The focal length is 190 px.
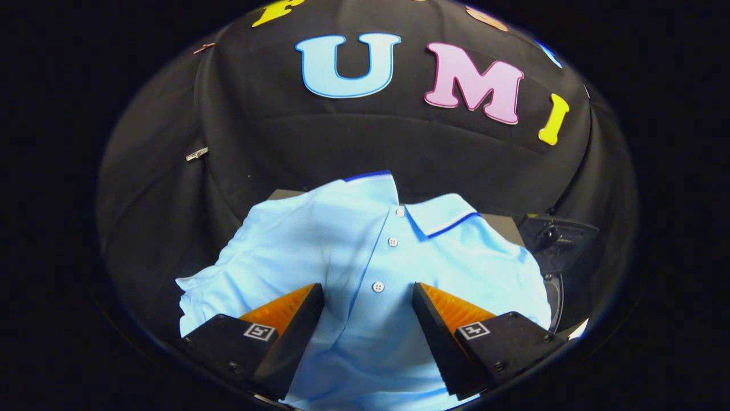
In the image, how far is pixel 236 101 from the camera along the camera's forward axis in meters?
0.456

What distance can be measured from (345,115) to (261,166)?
1.451ft

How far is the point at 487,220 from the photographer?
239 millimetres

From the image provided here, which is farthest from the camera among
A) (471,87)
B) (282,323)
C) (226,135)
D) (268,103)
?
(226,135)

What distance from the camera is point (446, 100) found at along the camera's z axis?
0.483 m

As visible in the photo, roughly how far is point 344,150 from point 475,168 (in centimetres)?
53.2

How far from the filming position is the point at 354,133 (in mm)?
601

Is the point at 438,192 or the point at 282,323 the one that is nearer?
the point at 282,323

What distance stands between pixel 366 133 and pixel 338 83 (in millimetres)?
236

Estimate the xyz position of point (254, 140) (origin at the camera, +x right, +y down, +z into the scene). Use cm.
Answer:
(-47.0, -33.9, 60.2)

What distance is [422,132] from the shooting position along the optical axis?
0.584 meters

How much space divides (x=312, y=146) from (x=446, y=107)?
1.683ft

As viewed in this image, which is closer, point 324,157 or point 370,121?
point 370,121

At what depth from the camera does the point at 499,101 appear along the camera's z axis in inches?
16.85

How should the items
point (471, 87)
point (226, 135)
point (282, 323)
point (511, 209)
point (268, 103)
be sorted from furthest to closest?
1. point (511, 209)
2. point (226, 135)
3. point (268, 103)
4. point (471, 87)
5. point (282, 323)

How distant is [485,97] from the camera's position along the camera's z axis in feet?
1.423

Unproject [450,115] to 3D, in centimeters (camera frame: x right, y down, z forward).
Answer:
(28.3, -39.1, 52.0)

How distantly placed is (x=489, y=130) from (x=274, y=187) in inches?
37.33

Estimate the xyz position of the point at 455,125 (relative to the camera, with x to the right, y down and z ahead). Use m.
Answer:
(0.308, -0.356, 0.546)

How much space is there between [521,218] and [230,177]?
5.166 ft

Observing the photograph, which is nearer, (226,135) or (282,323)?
(282,323)

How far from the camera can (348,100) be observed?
0.507 metres

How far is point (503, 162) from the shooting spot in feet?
2.024
